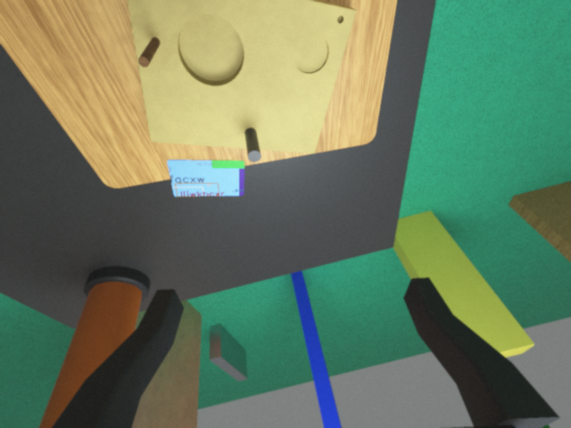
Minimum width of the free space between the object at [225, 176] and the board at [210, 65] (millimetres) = 25 mm
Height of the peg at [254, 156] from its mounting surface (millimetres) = 44 mm
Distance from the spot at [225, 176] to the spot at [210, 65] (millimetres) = 125 mm
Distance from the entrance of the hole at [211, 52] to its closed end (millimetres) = 12 mm
